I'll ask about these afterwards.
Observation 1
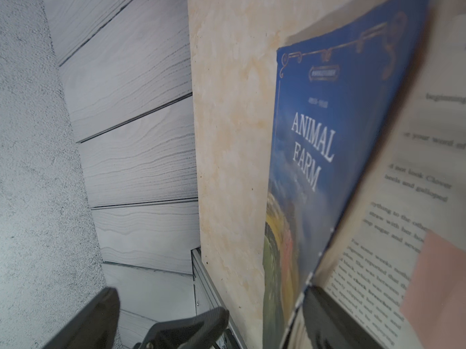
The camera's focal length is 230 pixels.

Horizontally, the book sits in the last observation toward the right.
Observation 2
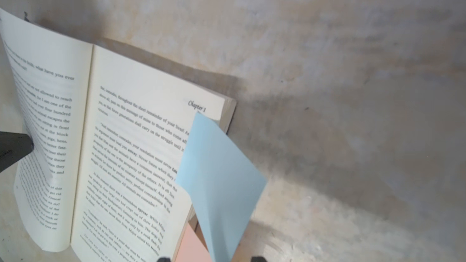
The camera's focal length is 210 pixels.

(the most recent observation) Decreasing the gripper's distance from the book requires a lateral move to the left.
